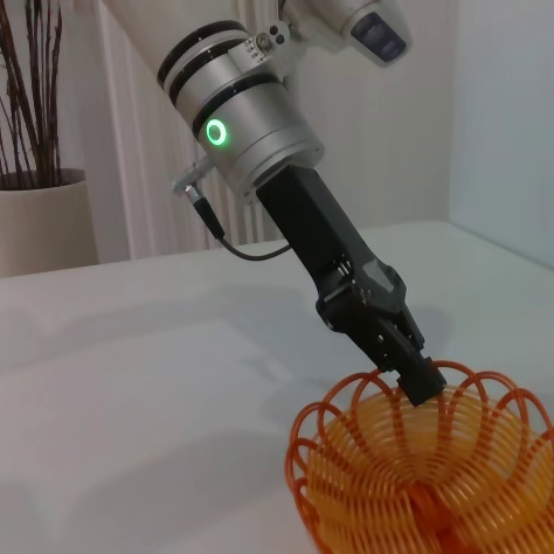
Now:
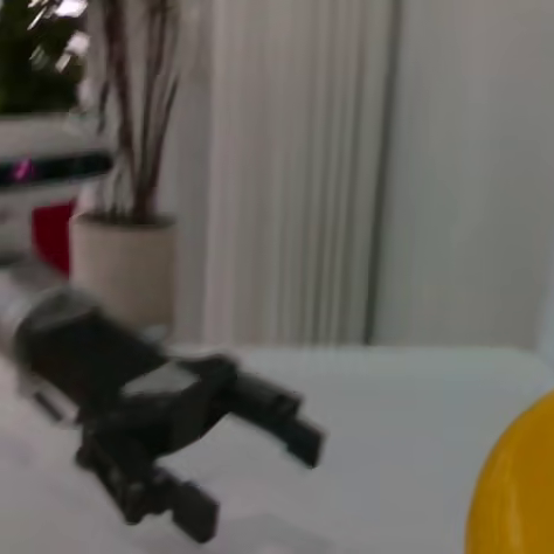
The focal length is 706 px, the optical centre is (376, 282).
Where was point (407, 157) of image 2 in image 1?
[308, 72]
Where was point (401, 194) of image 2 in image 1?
[308, 111]
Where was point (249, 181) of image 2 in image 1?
[153, 118]
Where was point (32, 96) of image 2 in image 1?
out of view
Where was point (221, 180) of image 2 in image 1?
[124, 121]
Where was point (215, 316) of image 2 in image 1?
[142, 260]
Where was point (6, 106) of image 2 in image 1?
out of view
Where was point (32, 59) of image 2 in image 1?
out of view
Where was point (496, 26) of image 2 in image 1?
out of view
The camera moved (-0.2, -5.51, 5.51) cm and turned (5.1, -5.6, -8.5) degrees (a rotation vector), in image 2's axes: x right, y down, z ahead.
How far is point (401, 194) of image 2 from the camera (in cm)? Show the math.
In image 1: (308, 111)
Lens distortion: small
Without the rotation = (308, 111) rotated by (-5.1, 5.6, 8.5) degrees = (398, 174)
Parallax in y = 174 − 194 = -20 px
Pixels from centre = 174 − 282 = -108 px
Depth = (focal length × move down − pixels from centre × move ahead) / parallax = (706 × (-5.51) − (-108) × 5.51) / (-20) = (-3890.06 − (-595.08)) / (-20) = -3294.98 / (-20) = 164.7 cm
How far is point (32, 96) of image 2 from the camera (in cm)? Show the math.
In image 1: out of view, so can't triangulate
Estimated depth ≈ 181.3 cm
